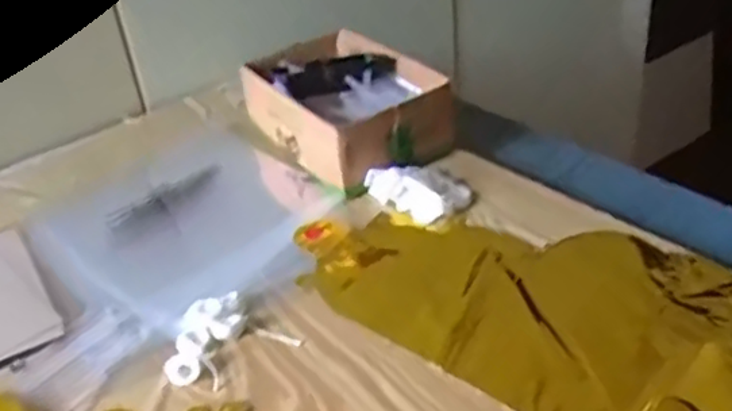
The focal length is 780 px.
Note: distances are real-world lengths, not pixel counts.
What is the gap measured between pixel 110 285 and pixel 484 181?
1.055 ft

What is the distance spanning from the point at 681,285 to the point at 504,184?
0.586 ft

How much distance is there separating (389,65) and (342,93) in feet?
0.207

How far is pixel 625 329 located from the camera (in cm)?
51.2

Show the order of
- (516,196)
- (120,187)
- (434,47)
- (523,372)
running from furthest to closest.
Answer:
(434,47) > (120,187) > (516,196) > (523,372)

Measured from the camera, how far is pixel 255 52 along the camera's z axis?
3.766ft

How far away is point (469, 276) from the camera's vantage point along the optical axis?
0.567 meters

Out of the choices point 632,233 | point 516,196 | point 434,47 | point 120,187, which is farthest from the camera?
point 434,47

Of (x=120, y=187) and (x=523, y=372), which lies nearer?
(x=523, y=372)

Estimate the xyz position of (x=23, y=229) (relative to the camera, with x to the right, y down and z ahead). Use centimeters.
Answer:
(-30.0, 2.1, 68.4)

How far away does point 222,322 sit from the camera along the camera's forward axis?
1.804 ft

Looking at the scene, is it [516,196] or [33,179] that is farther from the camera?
[33,179]

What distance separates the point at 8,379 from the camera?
0.533 meters

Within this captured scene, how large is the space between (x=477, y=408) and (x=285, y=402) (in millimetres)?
120

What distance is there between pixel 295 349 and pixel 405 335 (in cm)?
7.6

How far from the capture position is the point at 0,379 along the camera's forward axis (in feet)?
1.750

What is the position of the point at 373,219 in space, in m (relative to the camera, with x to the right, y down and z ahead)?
(0.006, 0.012, 0.645)

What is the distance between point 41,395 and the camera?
517 millimetres

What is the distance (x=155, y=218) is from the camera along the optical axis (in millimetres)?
680

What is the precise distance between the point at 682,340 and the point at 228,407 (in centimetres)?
28.7

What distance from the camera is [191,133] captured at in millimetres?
809

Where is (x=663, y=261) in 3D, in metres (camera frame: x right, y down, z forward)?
(0.218, 0.041, 0.571)

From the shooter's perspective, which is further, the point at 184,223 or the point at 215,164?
the point at 215,164
